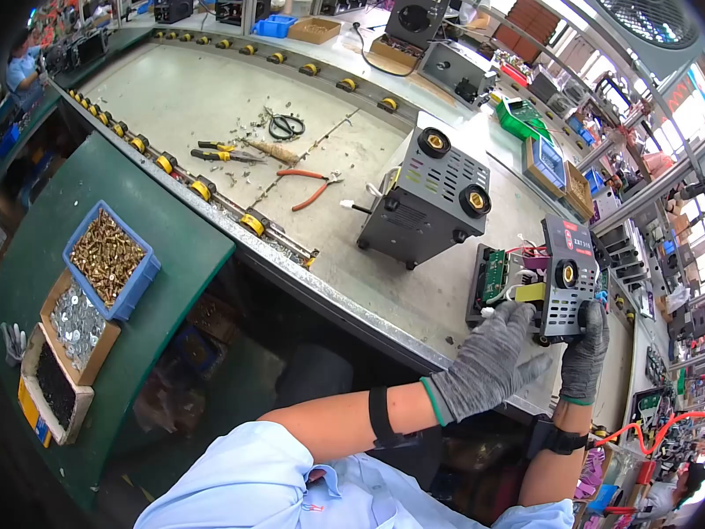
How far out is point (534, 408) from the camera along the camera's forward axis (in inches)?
16.16

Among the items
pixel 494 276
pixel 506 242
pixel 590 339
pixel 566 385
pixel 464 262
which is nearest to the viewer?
pixel 590 339

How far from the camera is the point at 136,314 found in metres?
0.33

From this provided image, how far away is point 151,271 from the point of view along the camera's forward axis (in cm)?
33.8

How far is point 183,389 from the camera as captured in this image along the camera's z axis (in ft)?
2.62

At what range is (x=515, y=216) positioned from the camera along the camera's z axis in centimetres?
61.0

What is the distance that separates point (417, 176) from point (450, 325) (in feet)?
0.95

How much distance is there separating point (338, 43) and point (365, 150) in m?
0.56

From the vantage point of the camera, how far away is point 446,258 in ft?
1.64

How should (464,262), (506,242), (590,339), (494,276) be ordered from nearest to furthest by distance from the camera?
1. (590,339)
2. (494,276)
3. (464,262)
4. (506,242)

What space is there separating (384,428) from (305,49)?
105.6 cm

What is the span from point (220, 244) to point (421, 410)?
1.248ft

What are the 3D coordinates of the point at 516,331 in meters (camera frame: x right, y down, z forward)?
(0.185, 0.076, 0.258)

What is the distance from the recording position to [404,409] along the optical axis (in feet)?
0.88

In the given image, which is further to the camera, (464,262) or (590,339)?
(464,262)

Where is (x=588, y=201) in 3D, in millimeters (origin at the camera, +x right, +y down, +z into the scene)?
(869, -235, 691)

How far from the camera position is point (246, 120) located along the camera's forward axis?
24.54 inches

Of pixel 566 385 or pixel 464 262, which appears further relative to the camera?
pixel 464 262

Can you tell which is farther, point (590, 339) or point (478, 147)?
point (478, 147)

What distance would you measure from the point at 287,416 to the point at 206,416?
901 millimetres

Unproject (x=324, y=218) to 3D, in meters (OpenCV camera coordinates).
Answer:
(-0.060, -0.097, 0.563)

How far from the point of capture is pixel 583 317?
10.68 inches

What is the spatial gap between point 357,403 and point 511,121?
981 mm
